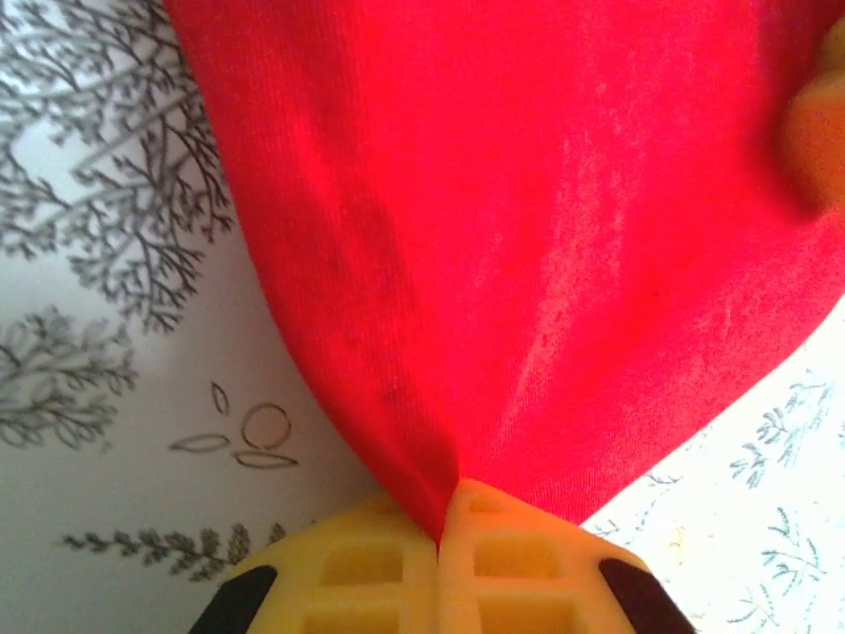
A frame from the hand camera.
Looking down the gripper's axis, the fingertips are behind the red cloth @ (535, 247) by 33 mm.
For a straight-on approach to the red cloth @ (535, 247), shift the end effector 21 mm to the right and 38 mm up.
